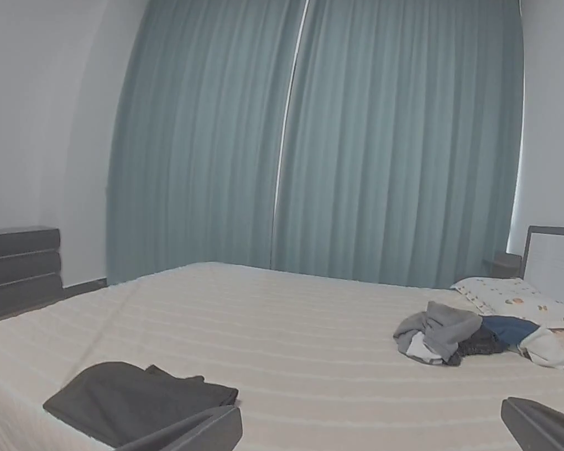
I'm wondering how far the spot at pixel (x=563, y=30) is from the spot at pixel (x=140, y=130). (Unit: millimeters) Best guess: 3156 mm.
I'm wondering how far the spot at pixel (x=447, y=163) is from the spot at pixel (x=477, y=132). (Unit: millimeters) Best guess: 326 mm.
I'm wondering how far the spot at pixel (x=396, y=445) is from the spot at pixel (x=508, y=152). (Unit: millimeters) Best guess: 2059 mm.
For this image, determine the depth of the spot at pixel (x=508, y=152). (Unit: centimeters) I'd say 158.1 cm.
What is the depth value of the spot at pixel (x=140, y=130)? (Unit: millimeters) It's 2469 mm away.
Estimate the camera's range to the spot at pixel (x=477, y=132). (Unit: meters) Maybe 1.655 m.
